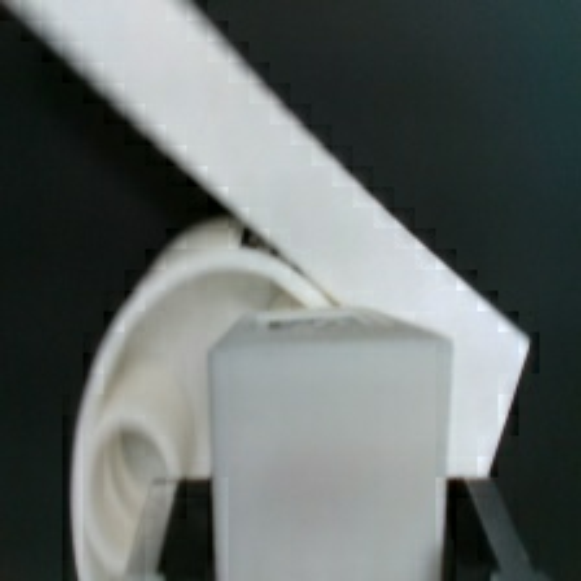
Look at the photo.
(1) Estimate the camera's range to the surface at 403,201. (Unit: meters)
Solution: 0.153 m
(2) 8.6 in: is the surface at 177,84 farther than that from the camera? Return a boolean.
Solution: false
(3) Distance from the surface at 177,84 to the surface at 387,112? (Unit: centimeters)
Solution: 7.5 cm
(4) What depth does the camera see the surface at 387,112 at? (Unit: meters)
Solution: 0.149 m
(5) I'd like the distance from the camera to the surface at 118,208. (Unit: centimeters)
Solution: 14.7 cm
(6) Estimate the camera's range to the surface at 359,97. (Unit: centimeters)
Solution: 14.7 cm
